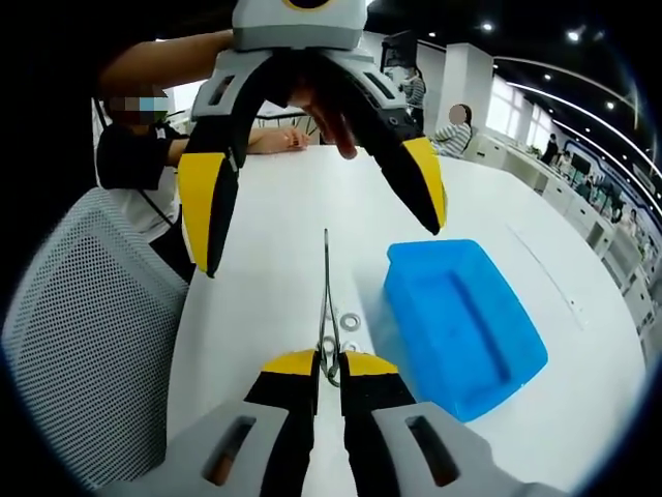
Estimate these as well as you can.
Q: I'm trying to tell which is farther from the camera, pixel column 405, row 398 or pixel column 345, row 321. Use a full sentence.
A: Of pixel column 405, row 398 and pixel column 345, row 321, the camera is farther from pixel column 345, row 321.
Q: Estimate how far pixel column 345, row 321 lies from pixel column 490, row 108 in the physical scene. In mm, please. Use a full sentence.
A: Measured in 3D, the distance from pixel column 490, row 108 to pixel column 345, row 321 is 5215 mm.
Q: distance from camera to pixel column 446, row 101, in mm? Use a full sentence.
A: The distance from the camera to pixel column 446, row 101 is 2928 mm.
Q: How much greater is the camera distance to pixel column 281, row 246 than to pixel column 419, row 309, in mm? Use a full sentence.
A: From the camera, pixel column 281, row 246 is more distant than pixel column 419, row 309 by 117 mm.
